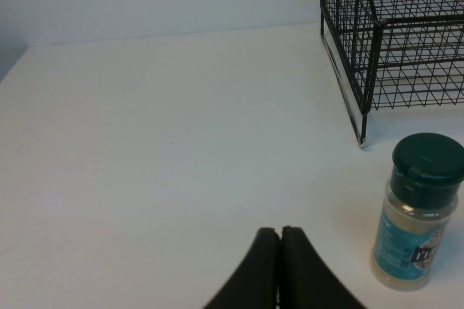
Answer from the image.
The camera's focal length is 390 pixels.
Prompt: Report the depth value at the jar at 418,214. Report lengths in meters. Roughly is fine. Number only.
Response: 0.21

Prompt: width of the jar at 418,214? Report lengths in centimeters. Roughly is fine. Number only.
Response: 4

